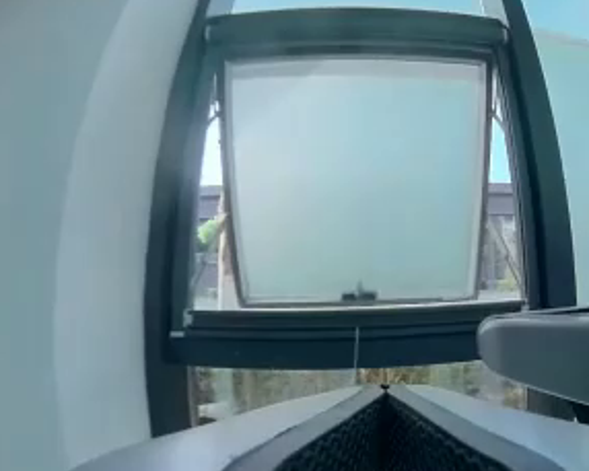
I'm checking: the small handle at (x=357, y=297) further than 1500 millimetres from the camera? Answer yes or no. no
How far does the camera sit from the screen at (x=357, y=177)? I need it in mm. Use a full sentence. From the viewpoint of this photo, the screen at (x=357, y=177) is 926 millimetres away.
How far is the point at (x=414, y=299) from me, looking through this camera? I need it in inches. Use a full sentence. Seen from the camera, the point at (x=414, y=299) lies at a depth of 38.0 inches.
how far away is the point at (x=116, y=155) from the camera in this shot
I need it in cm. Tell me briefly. The point at (x=116, y=155) sits 59.1 centimetres from the camera.
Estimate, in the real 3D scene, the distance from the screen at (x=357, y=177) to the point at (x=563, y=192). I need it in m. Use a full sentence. The actual distance between the screen at (x=357, y=177) and the point at (x=563, y=192) is close to 0.575 metres.
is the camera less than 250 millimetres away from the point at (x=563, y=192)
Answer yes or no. no
